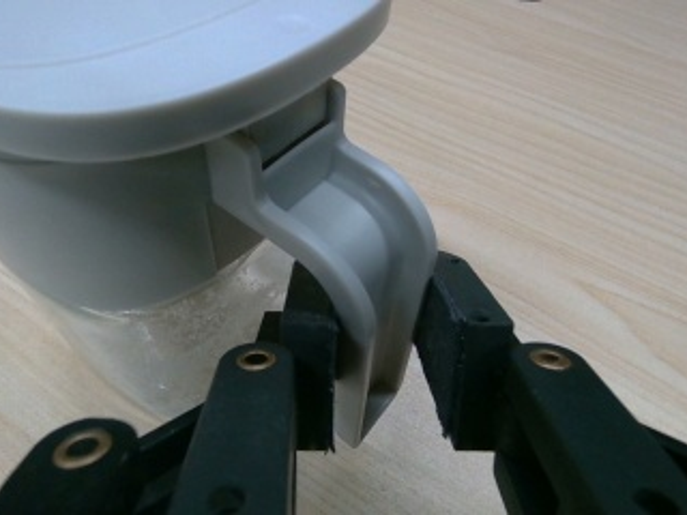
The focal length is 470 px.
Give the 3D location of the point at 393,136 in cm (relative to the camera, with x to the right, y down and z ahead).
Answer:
(2.5, -6.0, 22.9)

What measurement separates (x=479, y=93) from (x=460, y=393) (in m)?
0.220

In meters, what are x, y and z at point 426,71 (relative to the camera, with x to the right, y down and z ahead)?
(0.047, -0.106, 0.267)

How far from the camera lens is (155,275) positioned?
87 millimetres

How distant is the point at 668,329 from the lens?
0.570 feet

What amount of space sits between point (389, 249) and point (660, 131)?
237 millimetres

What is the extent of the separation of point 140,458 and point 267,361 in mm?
21

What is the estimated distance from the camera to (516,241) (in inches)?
7.63

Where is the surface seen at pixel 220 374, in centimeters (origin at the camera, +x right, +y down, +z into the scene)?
(-1.8, 1.7, 6.6)

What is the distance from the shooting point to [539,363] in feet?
0.230

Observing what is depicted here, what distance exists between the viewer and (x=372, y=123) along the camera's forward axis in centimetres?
23.3

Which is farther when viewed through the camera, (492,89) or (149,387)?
(492,89)

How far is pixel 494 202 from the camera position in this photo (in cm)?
20.7

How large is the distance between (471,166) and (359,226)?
0.150 metres

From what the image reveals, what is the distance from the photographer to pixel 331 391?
77 millimetres

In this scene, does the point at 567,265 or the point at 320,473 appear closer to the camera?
the point at 320,473

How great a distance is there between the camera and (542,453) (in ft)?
0.192

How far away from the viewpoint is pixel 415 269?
0.088 meters

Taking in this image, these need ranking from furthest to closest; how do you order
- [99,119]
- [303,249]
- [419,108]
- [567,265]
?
[419,108]
[567,265]
[303,249]
[99,119]

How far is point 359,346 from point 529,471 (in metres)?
0.033

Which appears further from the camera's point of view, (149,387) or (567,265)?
(567,265)

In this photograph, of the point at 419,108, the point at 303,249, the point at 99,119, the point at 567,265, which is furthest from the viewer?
the point at 419,108

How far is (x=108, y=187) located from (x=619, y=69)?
0.316 m
